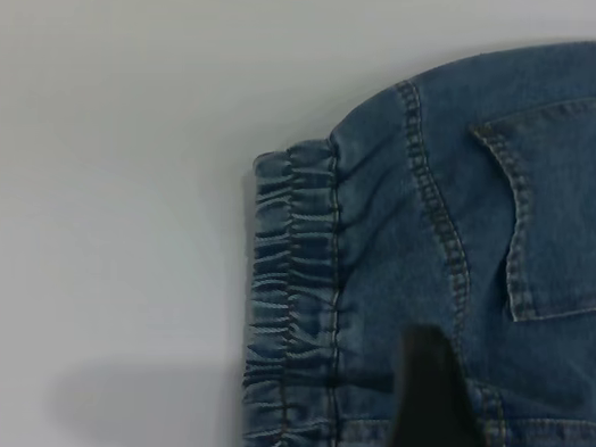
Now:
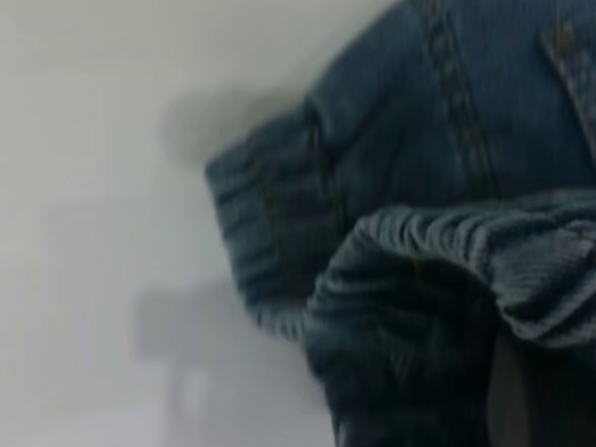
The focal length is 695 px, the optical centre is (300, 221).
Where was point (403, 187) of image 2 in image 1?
[386, 204]
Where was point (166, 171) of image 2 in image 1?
[220, 176]
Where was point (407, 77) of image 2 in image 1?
[394, 136]
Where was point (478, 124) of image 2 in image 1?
[438, 172]
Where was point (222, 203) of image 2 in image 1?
[262, 193]
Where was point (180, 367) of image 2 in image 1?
[207, 317]
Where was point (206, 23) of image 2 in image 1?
[262, 89]
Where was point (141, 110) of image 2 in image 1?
[209, 135]
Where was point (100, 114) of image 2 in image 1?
[180, 132]
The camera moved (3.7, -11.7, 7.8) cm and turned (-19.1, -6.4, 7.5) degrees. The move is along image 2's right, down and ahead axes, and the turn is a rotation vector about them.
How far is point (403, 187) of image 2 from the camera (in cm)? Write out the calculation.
In image 1: (386, 204)
Lens distortion: small
Without the rotation = (386, 204) rotated by (19.1, 6.4, -7.5) degrees = (456, -59)
Parallax in y = -59 - 187 = -246 px
Pixels from centre = -59 - 221 = -280 px
Depth = (focal length × move down - pixels from centre × move ahead) / parallax = (695 × (-11.7) - (-280) × 7.8) / (-246) = (-8131.5 - (-2184)) / (-246) = -5947.5 / (-246) = 24.2 cm
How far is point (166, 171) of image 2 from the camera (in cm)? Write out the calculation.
In image 1: (220, 176)
Lens distortion: small
Without the rotation = (220, 176) rotated by (19.1, 6.4, -7.5) degrees = (274, -63)
Parallax in y = -63 - 171 = -234 px
Pixels from centre = -63 - 221 = -284 px
Depth = (focal length × move down - pixels from centre × move ahead) / parallax = (695 × (-11.7) - (-284) × 7.8) / (-234) = (-8131.5 - (-2215.2)) / (-234) = -5916.3 / (-234) = 25.3 cm
